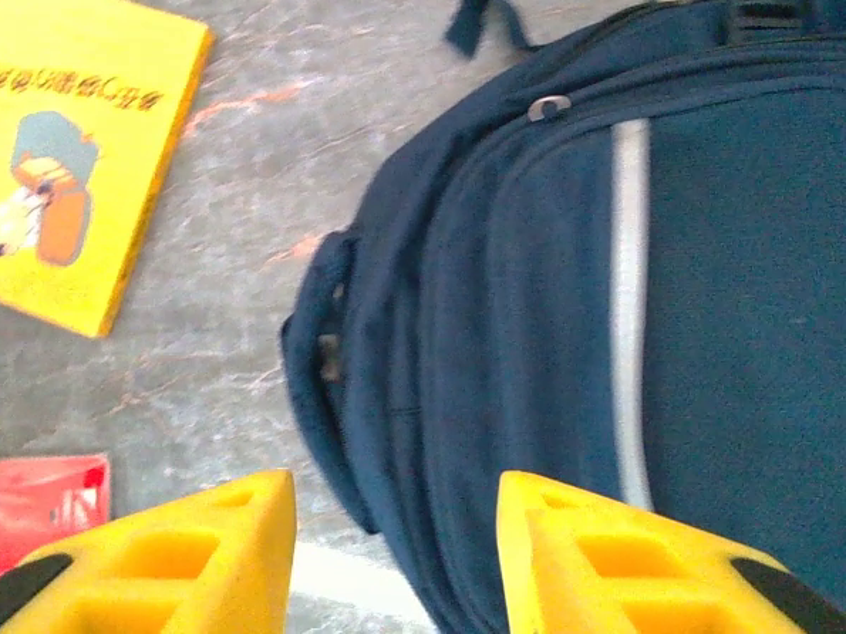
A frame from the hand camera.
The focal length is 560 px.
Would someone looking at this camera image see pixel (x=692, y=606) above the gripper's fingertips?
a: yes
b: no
b
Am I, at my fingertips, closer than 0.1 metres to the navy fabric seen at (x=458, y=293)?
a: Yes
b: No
b
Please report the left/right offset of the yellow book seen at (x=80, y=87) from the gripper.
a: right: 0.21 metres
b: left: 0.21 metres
b
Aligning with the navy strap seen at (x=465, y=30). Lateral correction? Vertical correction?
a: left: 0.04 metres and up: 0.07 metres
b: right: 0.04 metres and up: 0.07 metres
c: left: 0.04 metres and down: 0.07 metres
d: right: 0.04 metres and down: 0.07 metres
b
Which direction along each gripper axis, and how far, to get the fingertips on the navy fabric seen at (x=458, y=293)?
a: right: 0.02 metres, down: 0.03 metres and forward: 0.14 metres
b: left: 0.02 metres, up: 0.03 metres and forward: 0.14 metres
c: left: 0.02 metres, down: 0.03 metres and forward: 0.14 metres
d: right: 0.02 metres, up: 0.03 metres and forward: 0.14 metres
a
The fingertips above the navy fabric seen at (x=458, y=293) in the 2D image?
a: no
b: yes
a
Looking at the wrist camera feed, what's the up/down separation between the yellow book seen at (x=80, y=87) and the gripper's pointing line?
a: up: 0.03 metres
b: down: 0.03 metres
a
